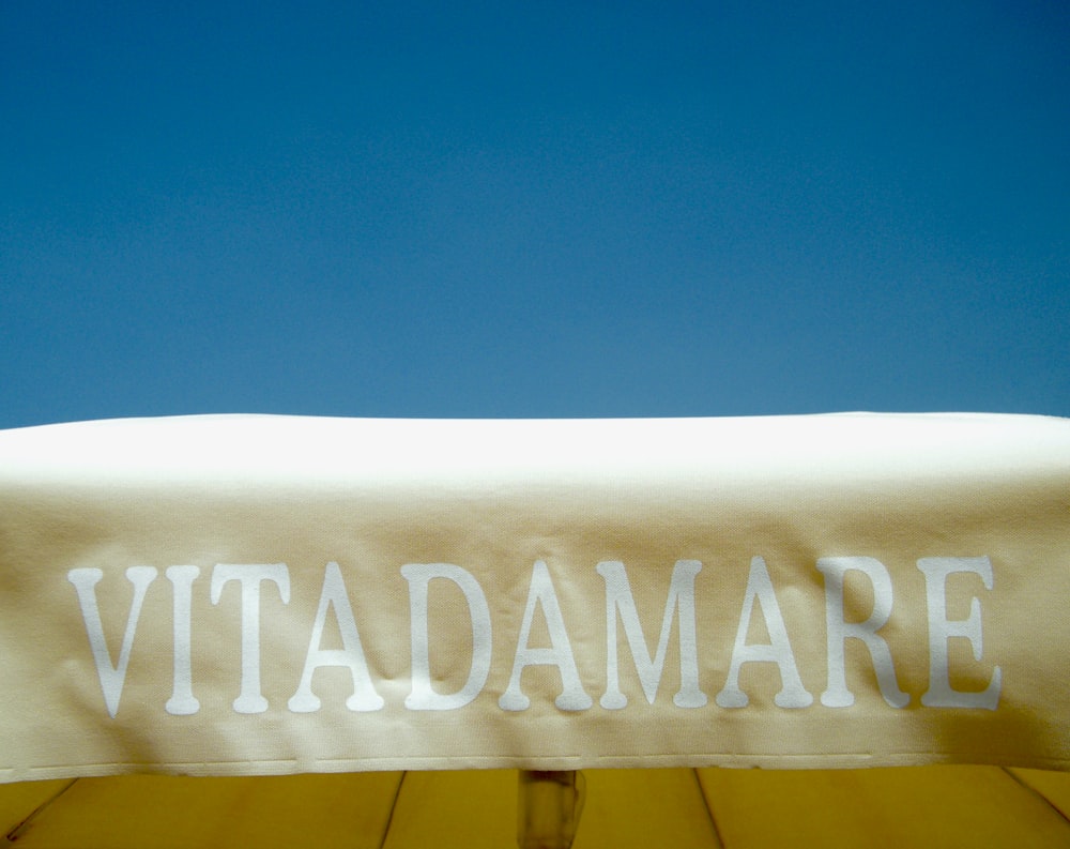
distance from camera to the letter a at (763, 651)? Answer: Somewhere near 62.6cm.
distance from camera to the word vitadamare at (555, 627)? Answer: Somewhere near 62.3cm.
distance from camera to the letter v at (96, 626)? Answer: Somewhere near 62.1cm.
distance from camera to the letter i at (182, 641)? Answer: Somewhere near 62.3cm.
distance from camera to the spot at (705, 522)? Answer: Somewhere near 61.6cm.
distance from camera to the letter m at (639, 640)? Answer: Somewhere near 62.5cm.
